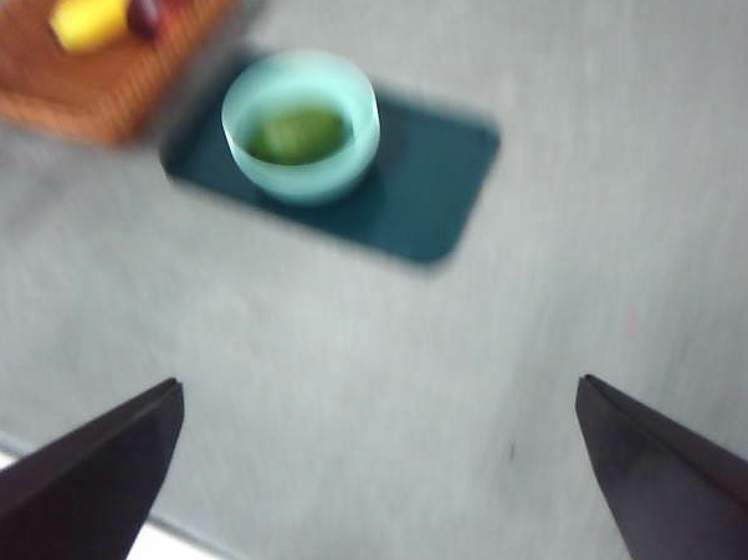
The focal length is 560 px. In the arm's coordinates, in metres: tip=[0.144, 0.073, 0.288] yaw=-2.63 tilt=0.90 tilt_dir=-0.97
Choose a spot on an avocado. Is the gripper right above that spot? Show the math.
Avocado: at (295, 135)
Going straight down, the gripper lands at: (420, 521)
Gap right in the image: about -0.088 m
Gap up in the image: about 0.264 m
Image right, in the arm's axes = (cos(yaw), sin(yaw)) = (cos(-2.63), sin(-2.63)) = (-0.872, -0.490)
Image up, in the arm's axes = (-sin(yaw), cos(yaw)) = (0.490, -0.872)
Move = gap right * image right + gap up * image up = -0.088 * (-0.872, -0.490) + 0.264 * (0.490, -0.872) = (0.206, -0.187) m
New position = tip + move = (0.144, 0.073) + (0.206, -0.187) = (0.350, -0.114) m
Distance to move = sqrt(0.206^2 + (-0.187)^2) = 0.278 m
Lined up (within 0.02 m)? 0.278 >= 0.02, so no
